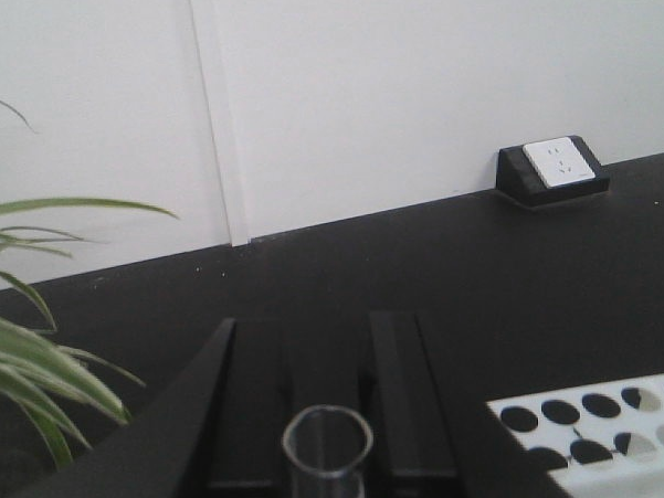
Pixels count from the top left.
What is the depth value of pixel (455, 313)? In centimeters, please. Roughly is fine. The depth is 63 cm.
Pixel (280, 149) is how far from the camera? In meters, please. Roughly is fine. About 0.77 m.
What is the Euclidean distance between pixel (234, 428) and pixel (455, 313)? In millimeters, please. 563 mm
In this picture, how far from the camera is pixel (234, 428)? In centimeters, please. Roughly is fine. Roughly 9 cm from the viewpoint.
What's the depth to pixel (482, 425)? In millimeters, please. 85 mm, roughly.
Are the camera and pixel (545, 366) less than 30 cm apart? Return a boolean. False
